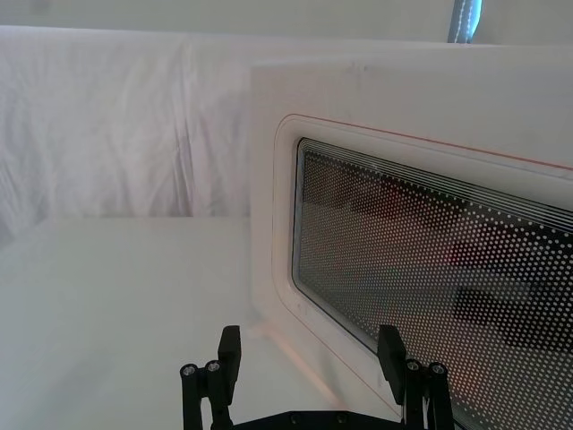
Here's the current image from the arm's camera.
What's the distance between pixel <88, 100> and pixel <286, 104> in centimetres? Digits only.
51.0

Pixel <313, 261> closer than 60 centimeters to the lens? True or false?
true

From where the camera sits, does pixel <115, 99> lie nearer than pixel <137, 308>? True or false?
false

In terms of distance from the camera, does pixel <88, 100> exceed pixel <320, 211>? True or false?
true

For this image, determine the depth of pixel <286, 104>. Report lengths in centimetres. Digits only.
25.0

